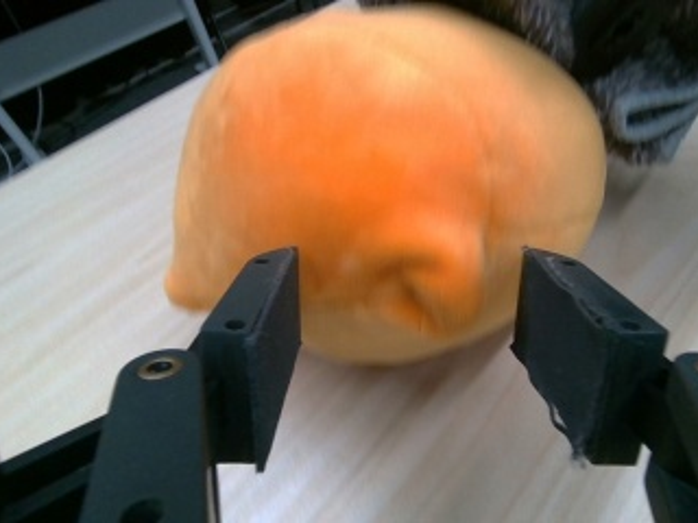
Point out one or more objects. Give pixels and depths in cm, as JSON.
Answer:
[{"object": "toy", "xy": [389, 177], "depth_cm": 9.4}]

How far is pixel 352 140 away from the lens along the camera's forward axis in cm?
10.9

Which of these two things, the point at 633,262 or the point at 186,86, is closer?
the point at 633,262

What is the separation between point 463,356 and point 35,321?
201 mm

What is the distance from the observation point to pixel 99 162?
33.4 centimetres

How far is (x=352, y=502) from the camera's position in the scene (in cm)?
14.6

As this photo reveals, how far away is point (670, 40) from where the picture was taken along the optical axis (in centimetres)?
14.0

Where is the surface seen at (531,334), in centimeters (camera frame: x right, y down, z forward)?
(3.6, 1.5, 9.3)

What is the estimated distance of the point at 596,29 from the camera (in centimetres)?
14.0

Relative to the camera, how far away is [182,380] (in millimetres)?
66

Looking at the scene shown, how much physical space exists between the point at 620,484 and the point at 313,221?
0.388 ft

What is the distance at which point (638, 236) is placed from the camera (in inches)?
7.57

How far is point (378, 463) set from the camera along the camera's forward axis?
15.2cm

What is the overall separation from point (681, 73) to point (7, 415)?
0.901 ft

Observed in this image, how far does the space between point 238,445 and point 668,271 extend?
0.18 meters

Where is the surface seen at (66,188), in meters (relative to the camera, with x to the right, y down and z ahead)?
(-0.185, -0.048, 0.318)

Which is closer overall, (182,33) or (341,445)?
(341,445)

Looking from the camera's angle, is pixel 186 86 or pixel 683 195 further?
pixel 186 86
